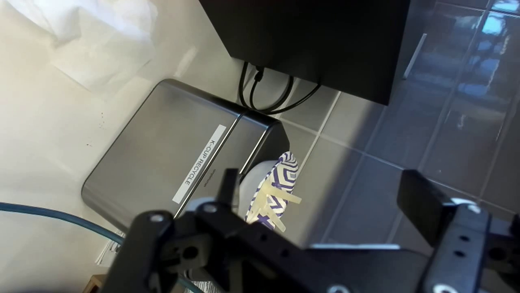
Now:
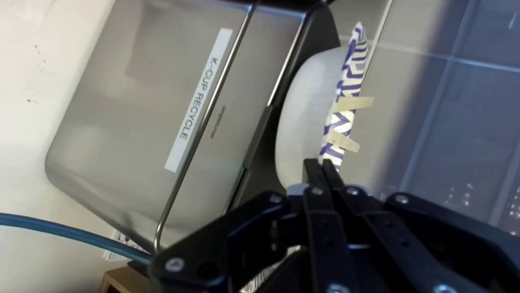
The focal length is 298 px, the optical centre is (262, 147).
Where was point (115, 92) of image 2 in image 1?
[144, 148]
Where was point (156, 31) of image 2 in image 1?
[178, 115]
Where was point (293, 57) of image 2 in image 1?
[256, 151]
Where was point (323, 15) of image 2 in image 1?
[278, 128]
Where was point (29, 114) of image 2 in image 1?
[84, 153]
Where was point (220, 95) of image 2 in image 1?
[213, 163]
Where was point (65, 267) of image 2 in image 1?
[67, 265]
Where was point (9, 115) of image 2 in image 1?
[74, 152]
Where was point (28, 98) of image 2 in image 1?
[87, 143]
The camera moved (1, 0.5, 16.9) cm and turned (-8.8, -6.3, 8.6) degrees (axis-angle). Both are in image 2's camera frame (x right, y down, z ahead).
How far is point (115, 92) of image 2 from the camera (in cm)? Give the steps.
Match in image 1: (144, 148)
Lens distortion: small
Corrected for the turn = (144, 148) rotated by (8.8, 6.3, -8.6) degrees = (178, 118)
Parallax in x = 178 − 115 = 63 px
Pixels from centre = 178 − 262 = -84 px
Depth = (focal length × move right − pixels from centre × move ahead) / parallax = (298 × 1 − (-84) × 16.9) / 63 = (298 − (-1419.6)) / 63 = 1717.6 / 63 = 27.3 cm
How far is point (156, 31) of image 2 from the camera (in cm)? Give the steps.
Match in image 1: (178, 115)
Lens distortion: small
Corrected for the turn = (178, 115) rotated by (8.8, 6.3, -8.6) degrees = (203, 80)
Parallax in y = 80 − 31 = 49 px
Pixels from centre = 80 − 147 = -67 px
Depth = (focal length × move down − pixels from centre × move ahead) / parallax = (298 × 0.5 − (-67) × 16.9) / 49 = (149 − (-1132.3)) / 49 = 1281.3 / 49 = 26.1 cm
